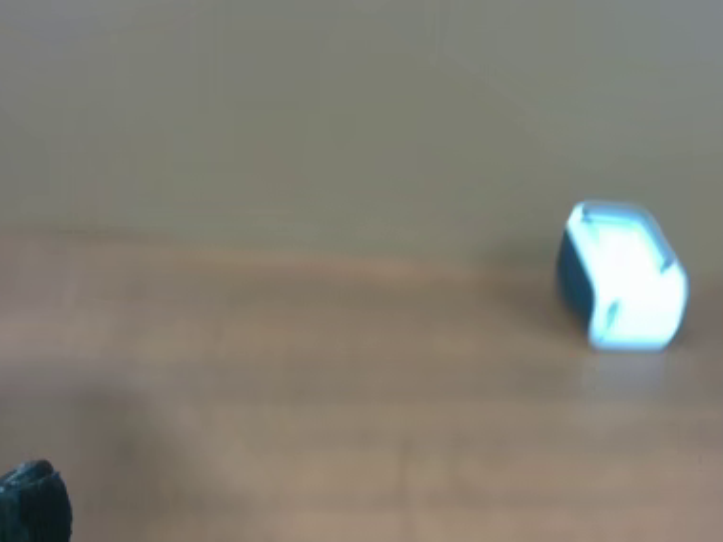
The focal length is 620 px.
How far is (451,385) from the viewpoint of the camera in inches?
18.23

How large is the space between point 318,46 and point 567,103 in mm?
244

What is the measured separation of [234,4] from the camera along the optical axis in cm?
53.9

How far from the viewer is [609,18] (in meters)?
0.551

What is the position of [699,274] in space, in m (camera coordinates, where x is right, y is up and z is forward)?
(0.394, -0.004, 0.685)

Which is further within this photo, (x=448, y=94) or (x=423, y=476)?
(x=448, y=94)

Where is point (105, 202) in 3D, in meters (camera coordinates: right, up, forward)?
(-0.244, 0.066, 0.618)

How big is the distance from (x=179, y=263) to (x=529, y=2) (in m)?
0.399

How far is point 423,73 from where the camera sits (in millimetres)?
571

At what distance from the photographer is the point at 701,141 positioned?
0.610 metres

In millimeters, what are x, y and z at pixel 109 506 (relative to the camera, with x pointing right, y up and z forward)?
(-134, -126, 341)

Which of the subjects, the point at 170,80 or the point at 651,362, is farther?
the point at 170,80

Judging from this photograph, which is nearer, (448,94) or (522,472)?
(522,472)

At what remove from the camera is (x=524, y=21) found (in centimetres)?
55.1

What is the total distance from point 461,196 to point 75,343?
0.372m

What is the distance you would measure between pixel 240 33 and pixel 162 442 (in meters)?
0.352

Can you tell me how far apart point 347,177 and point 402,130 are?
7.2cm

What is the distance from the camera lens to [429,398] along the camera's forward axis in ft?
1.466

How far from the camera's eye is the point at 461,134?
23.58 inches

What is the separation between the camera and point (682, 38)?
0.561 m

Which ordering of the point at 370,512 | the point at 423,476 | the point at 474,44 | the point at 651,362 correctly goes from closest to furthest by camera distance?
the point at 370,512 < the point at 423,476 < the point at 651,362 < the point at 474,44

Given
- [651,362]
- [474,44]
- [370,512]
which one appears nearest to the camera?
[370,512]

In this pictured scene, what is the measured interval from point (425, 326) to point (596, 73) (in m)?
0.295
